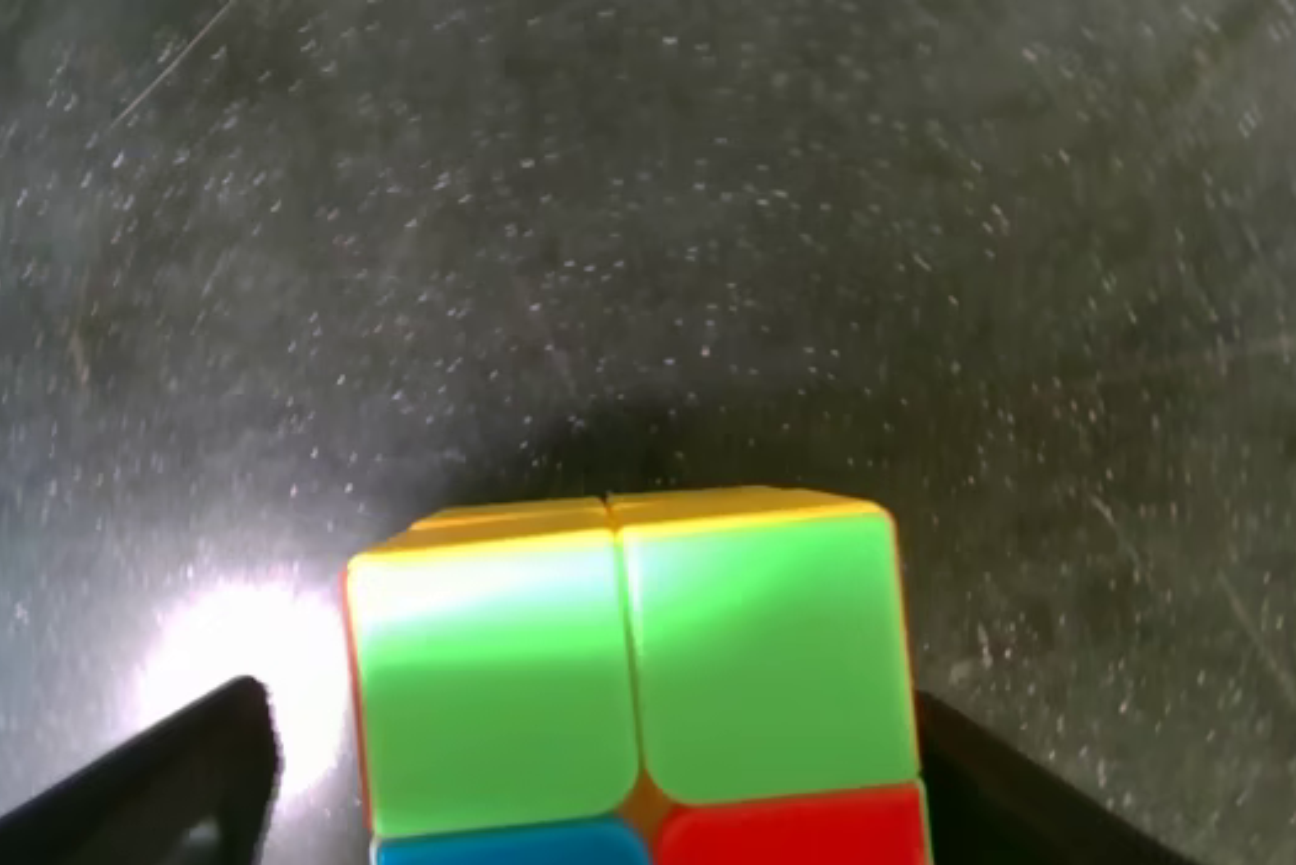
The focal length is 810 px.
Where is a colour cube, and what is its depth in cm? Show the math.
Pixel: (629, 651)
Edge pixels: (358, 719), (909, 682)
Size in the image = sqrt((909 - 358)**2 + (719 - 682)**2) = 552 px
Real size ~ 4.8 cm
Depth = focal length * real size / size in the image = 810 * 4.8 / 552 = 7.0 cm
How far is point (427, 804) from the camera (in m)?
0.070
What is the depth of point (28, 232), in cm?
11.9
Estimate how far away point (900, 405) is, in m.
0.119
